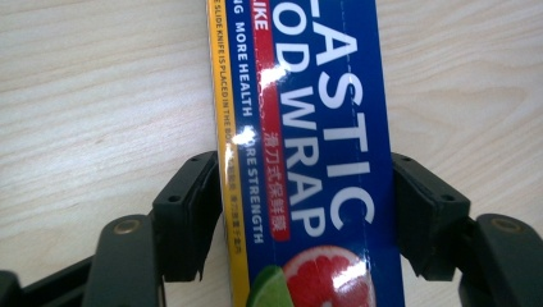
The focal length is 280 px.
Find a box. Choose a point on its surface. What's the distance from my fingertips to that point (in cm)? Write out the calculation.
Where the fingertips would meet: at (295, 172), depth ~ 11.4 cm
Box: at (302, 127), depth ~ 8.0 cm
Forward = object depth - fingertip depth = 8.0 - 11.4 = -3.4 cm
Right of the fingertips ~ -0.1 cm
Down from the fingertips ~ -1.5 cm
Straight-line distance = sqrt(forward**2 + right**2 + down**2) = sqrt((-3.4)**2 + (-0.1)**2 + (-1.5)**2) = 3.7 cm
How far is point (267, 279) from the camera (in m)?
0.075
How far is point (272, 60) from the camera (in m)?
0.080
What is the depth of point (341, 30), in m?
0.084
